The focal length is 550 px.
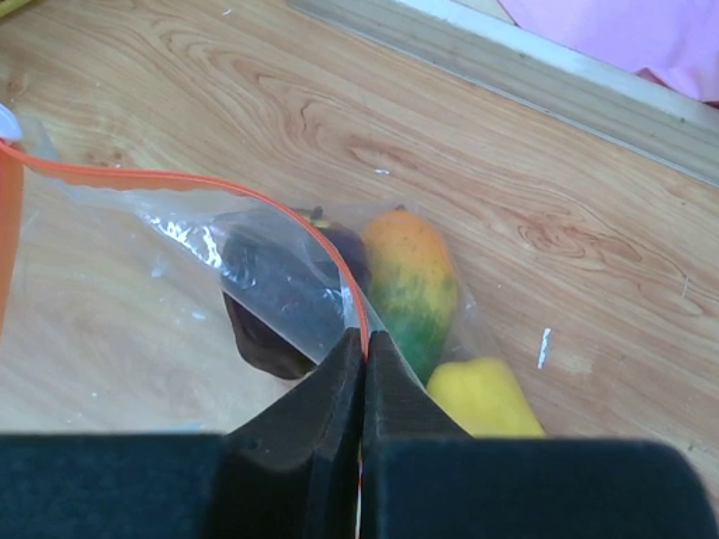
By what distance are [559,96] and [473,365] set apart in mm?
185

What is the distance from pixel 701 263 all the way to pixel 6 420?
17.89 inches

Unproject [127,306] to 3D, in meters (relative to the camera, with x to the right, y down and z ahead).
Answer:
(-0.149, 0.024, 0.357)

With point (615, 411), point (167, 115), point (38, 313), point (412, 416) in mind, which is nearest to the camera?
point (412, 416)

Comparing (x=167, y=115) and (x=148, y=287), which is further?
(x=167, y=115)

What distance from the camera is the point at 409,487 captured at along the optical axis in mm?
31

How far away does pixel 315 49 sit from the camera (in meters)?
0.390

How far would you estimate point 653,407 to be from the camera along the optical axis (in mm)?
330

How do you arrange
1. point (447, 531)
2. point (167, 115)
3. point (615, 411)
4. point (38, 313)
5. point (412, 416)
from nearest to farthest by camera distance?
point (447, 531) < point (412, 416) < point (615, 411) < point (38, 313) < point (167, 115)

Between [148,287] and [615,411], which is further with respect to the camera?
[148,287]

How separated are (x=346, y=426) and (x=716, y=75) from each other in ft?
1.049

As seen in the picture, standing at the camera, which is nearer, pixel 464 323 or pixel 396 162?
pixel 464 323

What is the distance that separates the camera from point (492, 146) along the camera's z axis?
0.370 m

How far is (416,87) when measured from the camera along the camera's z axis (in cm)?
38.1

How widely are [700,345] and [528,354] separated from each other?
0.112 m

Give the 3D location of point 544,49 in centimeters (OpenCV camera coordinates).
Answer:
(11.2, -13.3, 32.5)

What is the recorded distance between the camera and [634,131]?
1.129ft

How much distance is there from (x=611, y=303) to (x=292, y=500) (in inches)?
13.47

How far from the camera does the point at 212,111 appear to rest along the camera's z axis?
15.10 inches

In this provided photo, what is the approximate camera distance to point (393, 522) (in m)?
0.030

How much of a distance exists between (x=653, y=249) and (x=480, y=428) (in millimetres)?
178

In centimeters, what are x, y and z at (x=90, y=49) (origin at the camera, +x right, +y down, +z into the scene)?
(-19.1, -15.6, 39.7)

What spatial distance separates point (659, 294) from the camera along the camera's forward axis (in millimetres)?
344
